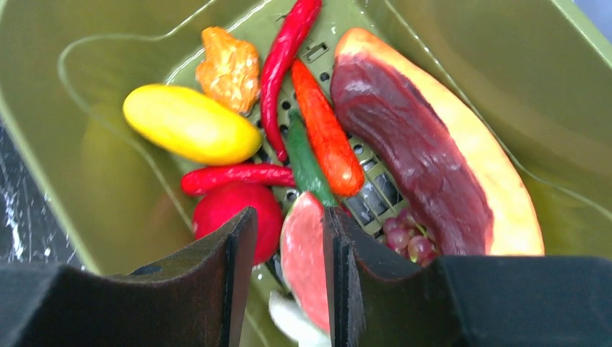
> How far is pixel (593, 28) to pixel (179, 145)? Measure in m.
0.273 m
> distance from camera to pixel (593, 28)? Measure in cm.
14.6 cm
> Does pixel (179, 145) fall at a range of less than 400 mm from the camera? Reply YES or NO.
YES
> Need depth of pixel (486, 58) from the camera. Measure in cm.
21.1 cm
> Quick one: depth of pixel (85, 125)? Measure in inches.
8.9 in
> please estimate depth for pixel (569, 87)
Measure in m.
0.170 m
